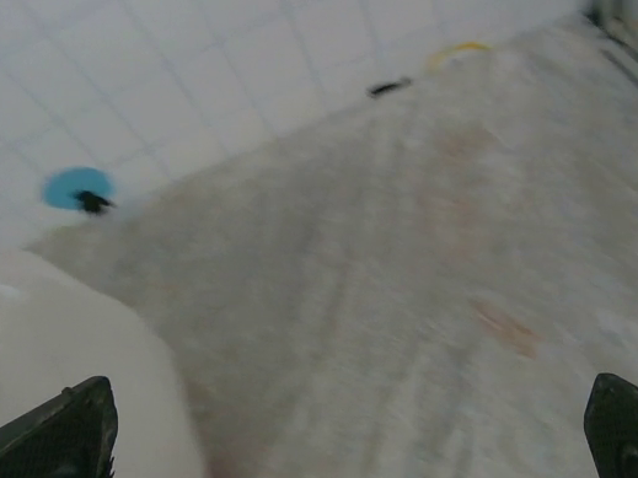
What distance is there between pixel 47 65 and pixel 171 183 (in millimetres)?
181

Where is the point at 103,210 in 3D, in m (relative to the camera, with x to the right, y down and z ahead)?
(-0.268, -0.036, 0.611)

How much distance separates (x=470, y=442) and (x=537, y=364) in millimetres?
64

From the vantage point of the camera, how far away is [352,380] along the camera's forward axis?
0.340 metres

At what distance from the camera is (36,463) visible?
0.245 ft

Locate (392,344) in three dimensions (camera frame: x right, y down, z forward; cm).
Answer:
(5.3, 7.5, 34.2)

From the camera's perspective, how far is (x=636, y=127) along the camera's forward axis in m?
0.364

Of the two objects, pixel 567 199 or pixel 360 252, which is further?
pixel 360 252

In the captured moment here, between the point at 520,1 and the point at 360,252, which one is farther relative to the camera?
the point at 520,1

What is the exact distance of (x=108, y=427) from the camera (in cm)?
9.4

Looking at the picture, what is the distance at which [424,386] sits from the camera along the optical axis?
12.43 inches

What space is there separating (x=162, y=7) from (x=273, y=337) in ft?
1.050

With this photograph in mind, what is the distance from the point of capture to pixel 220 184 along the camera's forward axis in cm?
53.6

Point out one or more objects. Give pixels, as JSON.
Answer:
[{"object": "bag", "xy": [42, 387]}]

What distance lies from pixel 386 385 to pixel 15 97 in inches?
18.24

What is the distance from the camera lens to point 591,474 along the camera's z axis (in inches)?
9.91

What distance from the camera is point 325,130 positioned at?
519 millimetres
